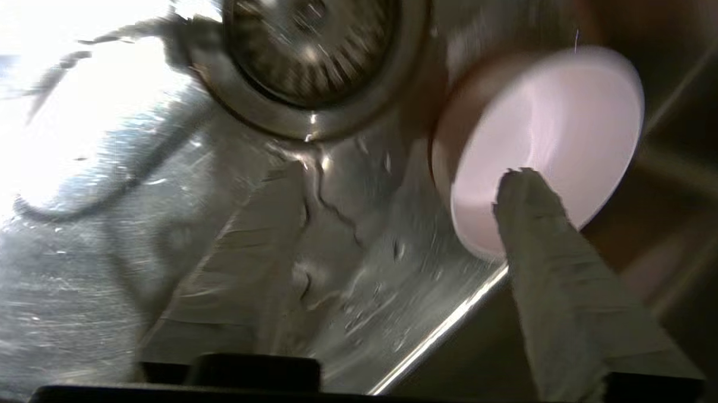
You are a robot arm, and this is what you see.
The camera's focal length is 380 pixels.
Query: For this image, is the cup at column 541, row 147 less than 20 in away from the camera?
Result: yes
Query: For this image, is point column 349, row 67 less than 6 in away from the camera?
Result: no
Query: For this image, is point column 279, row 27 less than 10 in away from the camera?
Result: yes
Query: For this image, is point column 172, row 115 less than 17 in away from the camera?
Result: yes
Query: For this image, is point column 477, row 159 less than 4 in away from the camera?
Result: no
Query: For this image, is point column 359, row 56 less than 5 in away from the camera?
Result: no
